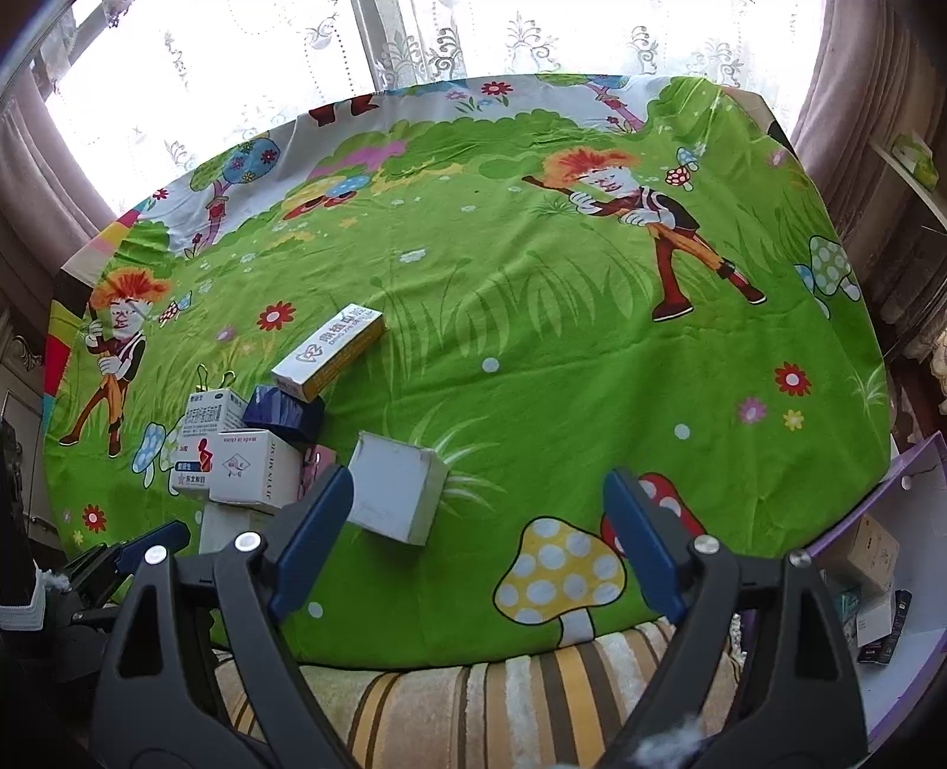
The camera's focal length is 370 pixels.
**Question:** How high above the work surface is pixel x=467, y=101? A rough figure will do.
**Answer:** 33 mm.

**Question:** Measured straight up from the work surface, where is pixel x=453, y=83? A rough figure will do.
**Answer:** 53 mm.

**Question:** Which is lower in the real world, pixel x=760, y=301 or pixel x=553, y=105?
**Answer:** Pixel x=760, y=301.

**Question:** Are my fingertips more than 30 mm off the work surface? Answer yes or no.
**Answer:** Yes.

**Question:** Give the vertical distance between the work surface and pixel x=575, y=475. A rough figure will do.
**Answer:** 0 mm.

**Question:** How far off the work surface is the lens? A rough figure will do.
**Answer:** 190 mm.

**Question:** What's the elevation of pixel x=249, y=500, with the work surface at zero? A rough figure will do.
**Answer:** 41 mm.

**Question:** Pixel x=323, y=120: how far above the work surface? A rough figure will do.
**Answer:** 55 mm.

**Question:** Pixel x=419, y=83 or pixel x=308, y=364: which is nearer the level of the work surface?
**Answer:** Pixel x=308, y=364.

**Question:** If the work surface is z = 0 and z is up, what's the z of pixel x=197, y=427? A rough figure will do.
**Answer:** 41 mm.

